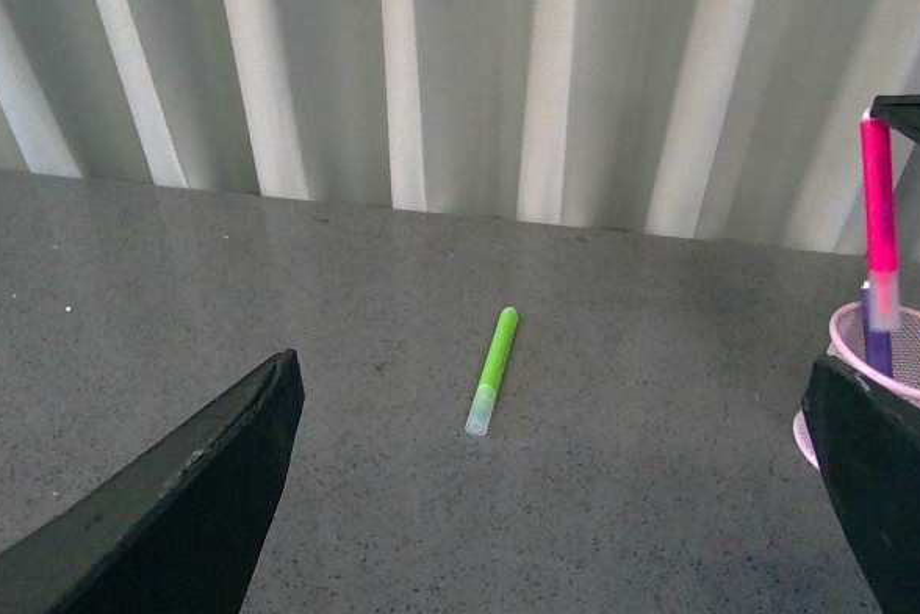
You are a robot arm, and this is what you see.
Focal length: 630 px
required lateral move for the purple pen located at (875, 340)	right
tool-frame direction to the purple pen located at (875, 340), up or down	down
